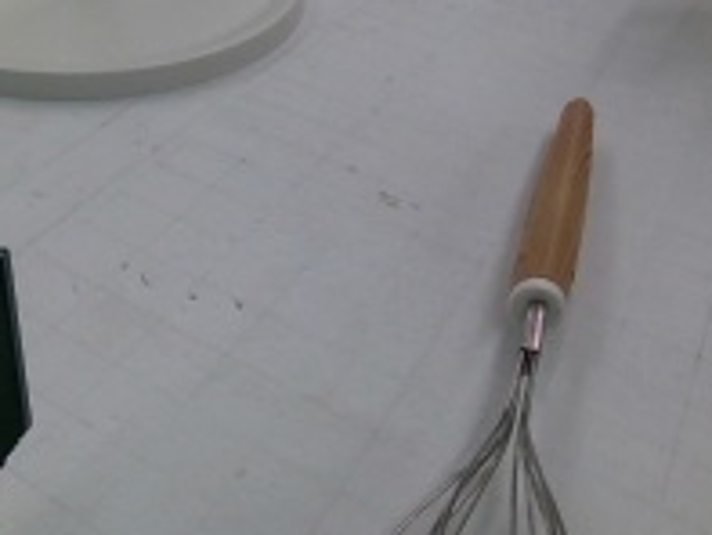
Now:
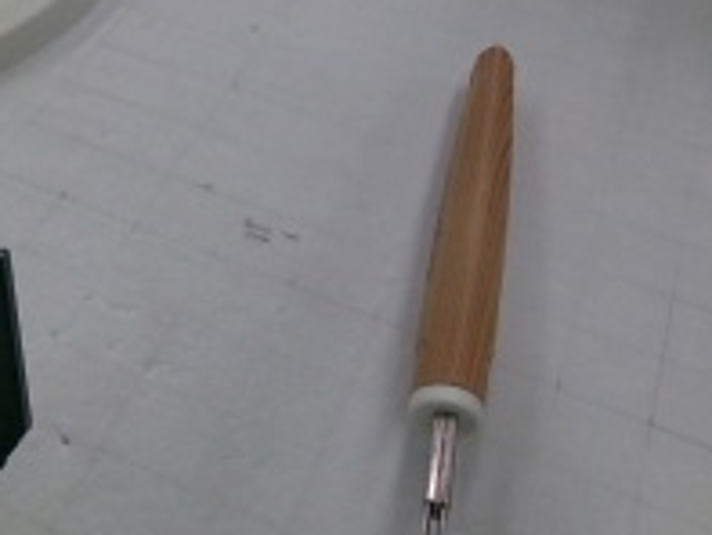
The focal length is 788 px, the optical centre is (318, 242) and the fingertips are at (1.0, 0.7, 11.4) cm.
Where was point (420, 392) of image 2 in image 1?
[519, 286]
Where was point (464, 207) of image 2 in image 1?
[554, 185]
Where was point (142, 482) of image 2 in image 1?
[297, 337]
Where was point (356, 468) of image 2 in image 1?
[462, 351]
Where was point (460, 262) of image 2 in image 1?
[551, 213]
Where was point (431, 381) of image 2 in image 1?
[528, 276]
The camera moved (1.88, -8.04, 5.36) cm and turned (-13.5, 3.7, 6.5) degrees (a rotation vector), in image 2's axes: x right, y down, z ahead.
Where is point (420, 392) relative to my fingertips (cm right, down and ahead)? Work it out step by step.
Same point in image 1: (519, 286)
Lens distortion: small
Corrected for the turn = (519, 286) rotated by (13.5, -3.7, -6.5) degrees = (462, 79)
Parallax in y = 79 - 392 = -313 px
Pixels from centre = 79 - 242 = -163 px
Depth = (focal length × move down - pixels from centre × move ahead) / parallax = (788 × (-8.04) - (-163) × 5.36) / (-313) = (-6335.52 - (-873.68)) / (-313) = -5461.84 / (-313) = 17.4 cm
Right of the camera = (x - centre x) × depth / focal length = (420 - 318) × 17.4 / 788 = 2.3 cm
Down from the camera = (y - centre y) × depth / focal length = (392 - 242) × 17.4 / 788 = 3.3 cm
Offset = (right, down, depth) - fingertips = (2.3, 3.3, 17.4) - (1.0, 0.7, 11.4) = (1.3, 2.6, 6.0) cm
If I closed now, would that point be between the fingertips? no
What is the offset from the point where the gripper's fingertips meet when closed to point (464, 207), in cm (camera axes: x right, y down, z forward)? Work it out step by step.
Same point in image 1: (554, 185)
Lens distortion: small
Corrected for the turn = (554, 185) rotated by (13.5, -3.7, -6.5) degrees = (491, -30)
Parallax in y = -30 - 207 = -237 px
Pixels from centre = -30 - 242 = -272 px
Depth = (focal length × move down - pixels from centre × move ahead) / parallax = (788 × (-8.04) - (-272) × 5.36) / (-237) = (-6335.52 - (-1457.92)) / (-237) = -4877.6 / (-237) = 20.6 cm
Right of the camera = (x - centre x) × depth / focal length = (464 - 318) × 20.6 / 788 = 3.8 cm
Down from the camera = (y - centre y) × depth / focal length = (207 - 242) × 20.6 / 788 = -0.9 cm
Offset = (right, down, depth) - fingertips = (3.8, -0.9, 20.6) - (1.0, 0.7, 11.4) = (2.8, -1.6, 9.2) cm
If I closed now, would that point be between the fingertips? no
